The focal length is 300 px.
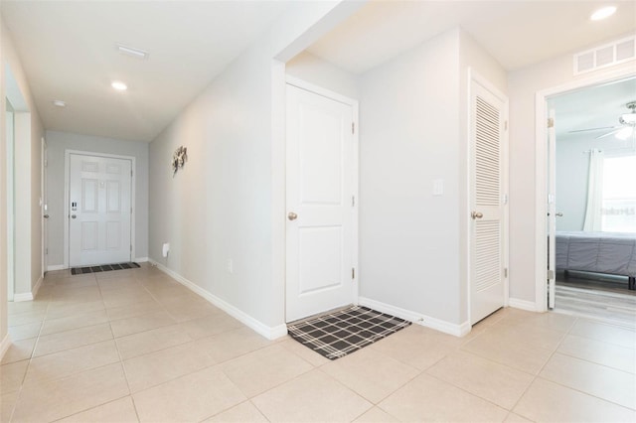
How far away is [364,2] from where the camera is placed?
1591 mm

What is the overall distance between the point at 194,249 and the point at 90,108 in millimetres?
2243

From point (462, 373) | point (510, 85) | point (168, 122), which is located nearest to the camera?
point (462, 373)

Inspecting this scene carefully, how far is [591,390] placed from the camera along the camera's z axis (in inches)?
59.2

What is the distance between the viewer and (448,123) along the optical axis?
7.30ft

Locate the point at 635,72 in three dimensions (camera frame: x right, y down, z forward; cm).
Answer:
(237, -104, 225)

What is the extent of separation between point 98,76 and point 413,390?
12.0ft

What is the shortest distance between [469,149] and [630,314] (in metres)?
2.08

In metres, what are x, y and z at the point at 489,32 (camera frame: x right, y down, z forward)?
(1.28, -1.34, 2.25)

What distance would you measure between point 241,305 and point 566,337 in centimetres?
244

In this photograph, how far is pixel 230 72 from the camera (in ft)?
9.02

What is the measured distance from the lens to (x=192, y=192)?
3.55m

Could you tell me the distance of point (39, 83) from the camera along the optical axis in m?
3.03

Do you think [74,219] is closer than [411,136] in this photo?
No

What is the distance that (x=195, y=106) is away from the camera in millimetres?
3480

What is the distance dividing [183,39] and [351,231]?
6.92 ft

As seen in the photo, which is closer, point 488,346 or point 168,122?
point 488,346

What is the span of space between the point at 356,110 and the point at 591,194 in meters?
5.16

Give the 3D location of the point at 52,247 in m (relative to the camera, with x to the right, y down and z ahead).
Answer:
(-4.23, 0.58, 4.79)

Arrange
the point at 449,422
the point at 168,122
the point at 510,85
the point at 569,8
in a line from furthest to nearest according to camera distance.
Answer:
the point at 168,122
the point at 510,85
the point at 569,8
the point at 449,422

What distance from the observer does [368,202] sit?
2832 mm

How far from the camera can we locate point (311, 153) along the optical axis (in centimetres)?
258

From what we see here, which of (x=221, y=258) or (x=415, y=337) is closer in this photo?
(x=415, y=337)
